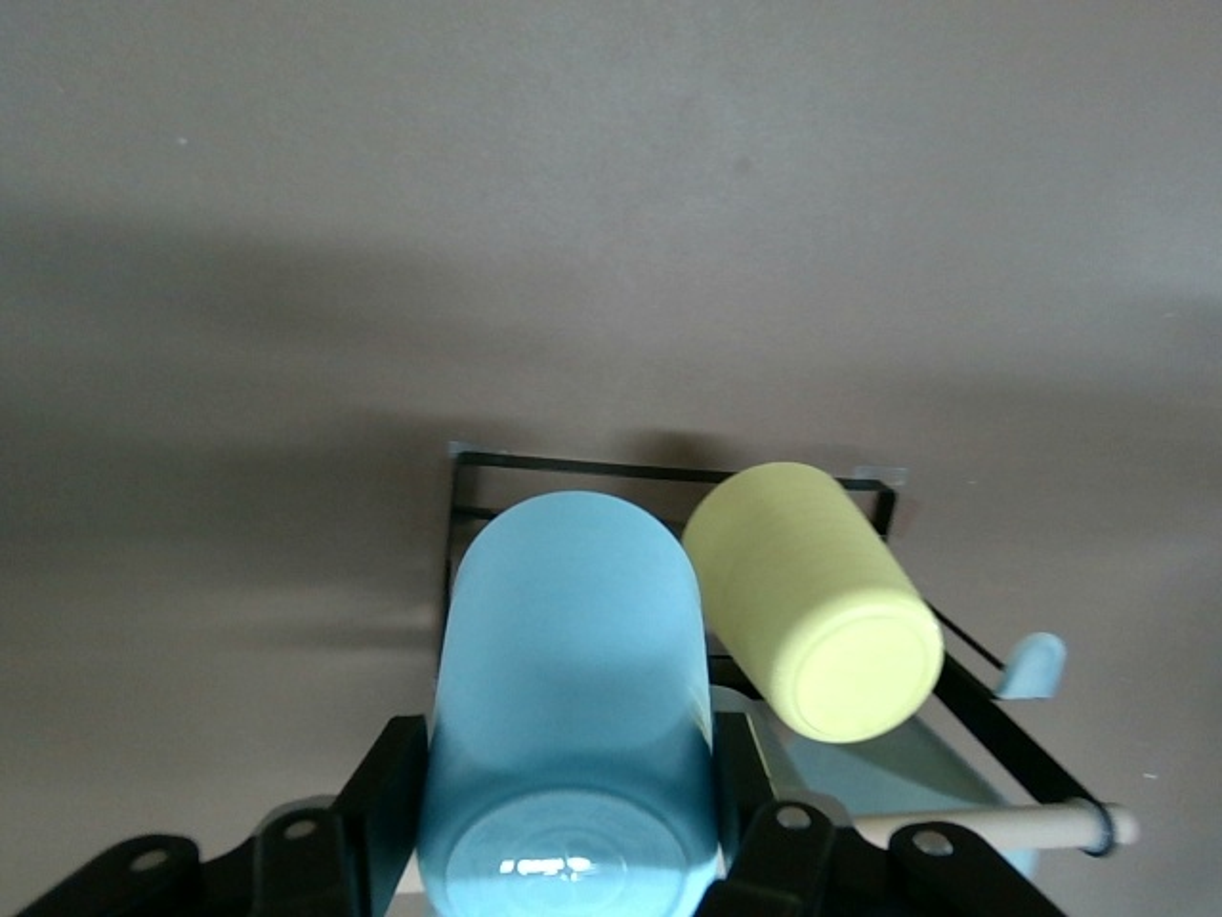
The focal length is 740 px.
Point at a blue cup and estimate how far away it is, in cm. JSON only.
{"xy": [569, 755], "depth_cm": 13.0}
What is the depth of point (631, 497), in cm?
37.3
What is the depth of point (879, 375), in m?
0.380
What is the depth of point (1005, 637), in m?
0.459
